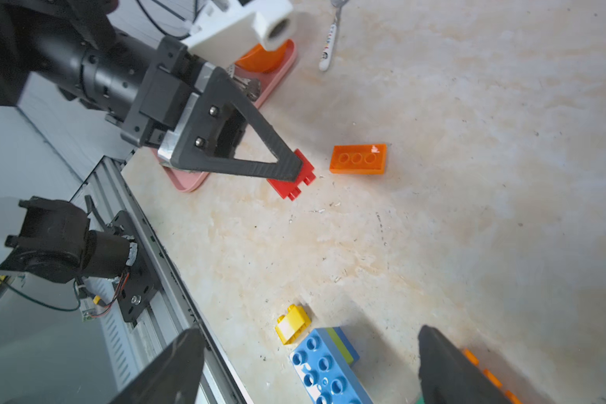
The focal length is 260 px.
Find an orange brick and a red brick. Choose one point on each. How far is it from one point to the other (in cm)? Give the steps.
Orange brick: pixel (358, 158), depth ≈ 30.3 cm
Red brick: pixel (303, 176), depth ≈ 18.8 cm
Gap in the image plane ≈ 6.4 cm
Depth gap = 30.3 - 18.8 = 11.5 cm
Total distance = sqrt(gap in the image plane^2 + depth gap^2) = sqrt(6.4^2 + 11.5^2) = 13.2 cm
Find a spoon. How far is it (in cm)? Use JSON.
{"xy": [336, 17], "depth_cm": 41.9}
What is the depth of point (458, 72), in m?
0.296
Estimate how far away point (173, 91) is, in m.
0.154
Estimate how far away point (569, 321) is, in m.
0.187
